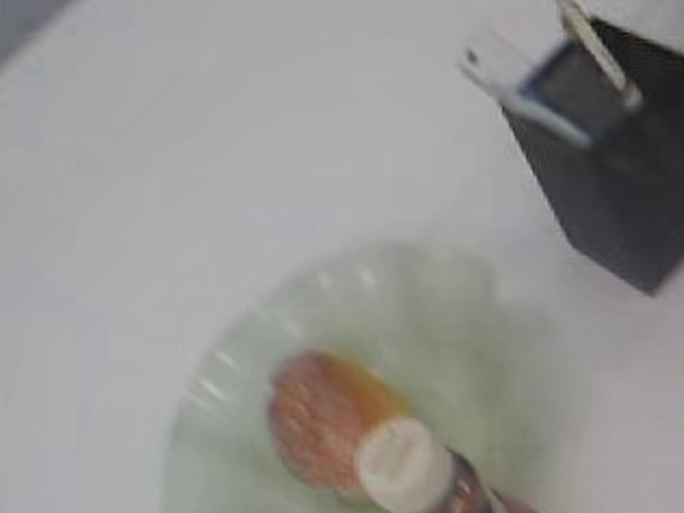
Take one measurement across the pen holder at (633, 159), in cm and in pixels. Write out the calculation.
Actual span: about 12.6 cm
Edges: (574, 44), (680, 257)
Span in pixels = sqrt((680 - 574)^2 + (257 - 44)^2) = 238 px
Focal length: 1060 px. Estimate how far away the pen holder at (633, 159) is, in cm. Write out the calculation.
Depth = focal length * actual span / span in pixels = 1060 * 12.6 / 238 = 56.1 cm
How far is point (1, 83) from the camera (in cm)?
104.0
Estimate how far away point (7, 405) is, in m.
0.763
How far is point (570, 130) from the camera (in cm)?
53.0
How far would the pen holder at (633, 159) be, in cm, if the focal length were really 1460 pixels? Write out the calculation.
Depth = focal length * actual span / span in pixels = 1460 * 12.6 / 238 = 77.3 cm
